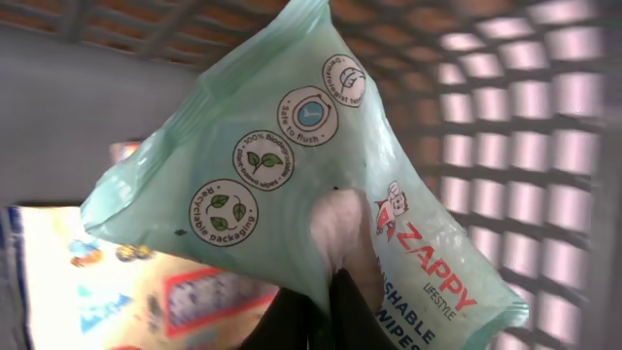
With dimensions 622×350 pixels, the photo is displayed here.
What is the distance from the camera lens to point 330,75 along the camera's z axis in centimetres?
9.3

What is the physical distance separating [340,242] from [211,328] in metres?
0.173

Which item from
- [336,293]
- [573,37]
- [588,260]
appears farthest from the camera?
[588,260]

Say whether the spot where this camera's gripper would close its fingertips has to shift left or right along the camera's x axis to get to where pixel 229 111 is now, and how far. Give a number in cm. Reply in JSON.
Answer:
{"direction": "left", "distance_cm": 2.4}

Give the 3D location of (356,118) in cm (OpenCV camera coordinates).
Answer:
(1.3, -1.7, 9.4)

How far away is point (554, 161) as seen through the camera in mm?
199

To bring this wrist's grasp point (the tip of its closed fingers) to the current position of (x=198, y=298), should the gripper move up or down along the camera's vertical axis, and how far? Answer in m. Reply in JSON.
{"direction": "down", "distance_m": 0.049}

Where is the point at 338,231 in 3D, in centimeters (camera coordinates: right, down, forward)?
(0.7, 1.6, 9.0)

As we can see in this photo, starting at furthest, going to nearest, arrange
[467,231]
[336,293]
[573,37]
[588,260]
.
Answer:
[467,231] > [588,260] > [573,37] > [336,293]

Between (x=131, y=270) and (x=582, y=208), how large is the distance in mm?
273

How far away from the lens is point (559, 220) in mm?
199

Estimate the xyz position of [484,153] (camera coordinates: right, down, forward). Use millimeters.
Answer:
(124, -16, 227)

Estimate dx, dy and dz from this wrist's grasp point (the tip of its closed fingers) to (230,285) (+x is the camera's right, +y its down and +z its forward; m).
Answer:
(-0.058, 0.045, 0.129)

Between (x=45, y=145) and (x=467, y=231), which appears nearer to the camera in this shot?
(x=45, y=145)

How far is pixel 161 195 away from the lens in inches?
3.55

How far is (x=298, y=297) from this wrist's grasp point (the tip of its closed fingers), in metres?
0.018

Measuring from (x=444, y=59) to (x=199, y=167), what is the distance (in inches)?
7.17

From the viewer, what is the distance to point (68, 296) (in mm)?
170

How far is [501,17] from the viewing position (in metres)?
0.155

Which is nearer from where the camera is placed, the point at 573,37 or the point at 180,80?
the point at 573,37

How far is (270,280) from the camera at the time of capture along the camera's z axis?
0.271ft

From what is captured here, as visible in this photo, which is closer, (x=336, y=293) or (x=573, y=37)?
(x=336, y=293)

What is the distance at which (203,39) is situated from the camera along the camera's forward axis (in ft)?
0.573

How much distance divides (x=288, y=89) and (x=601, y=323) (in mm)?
228

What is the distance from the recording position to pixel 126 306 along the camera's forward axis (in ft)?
0.601

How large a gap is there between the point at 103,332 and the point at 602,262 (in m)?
0.292

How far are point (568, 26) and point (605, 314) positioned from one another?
0.538 ft
